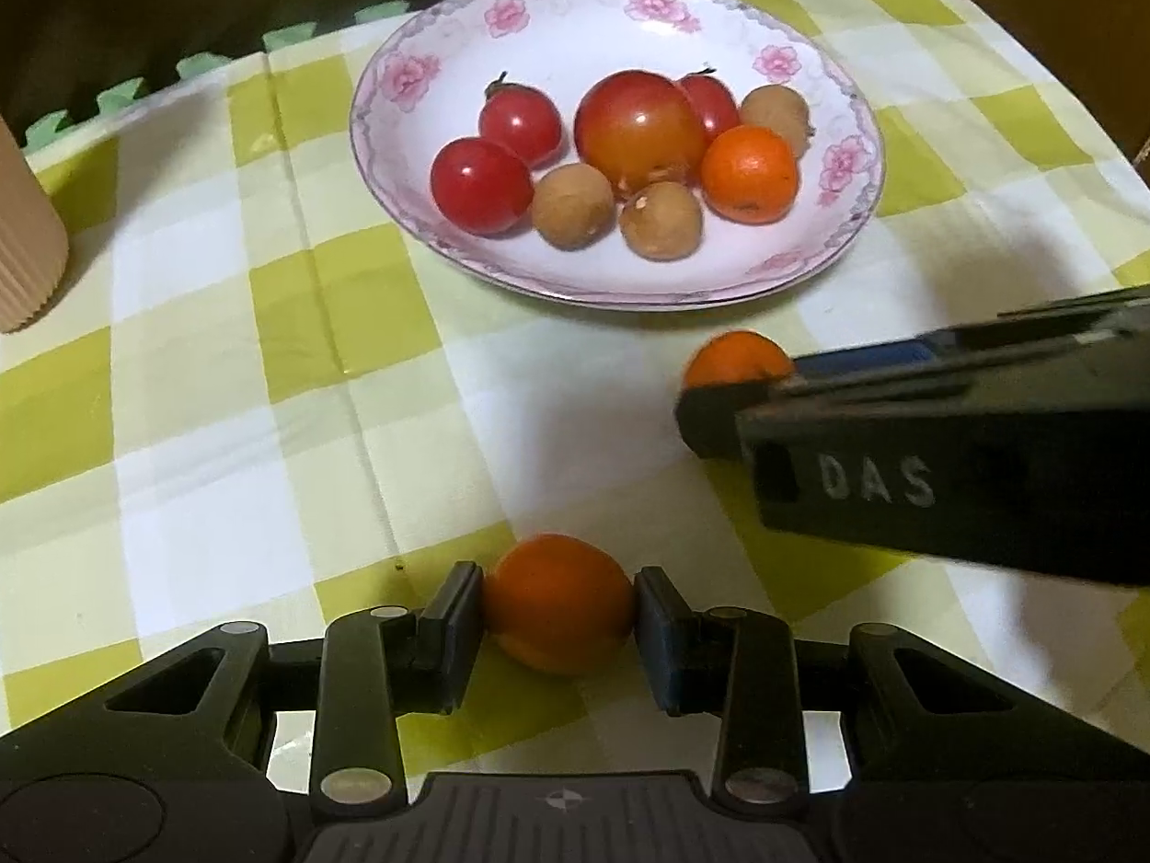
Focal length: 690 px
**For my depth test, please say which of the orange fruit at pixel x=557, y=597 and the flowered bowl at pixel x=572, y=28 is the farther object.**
flowered bowl

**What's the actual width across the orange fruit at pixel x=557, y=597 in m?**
0.031

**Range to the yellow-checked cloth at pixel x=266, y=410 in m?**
0.190

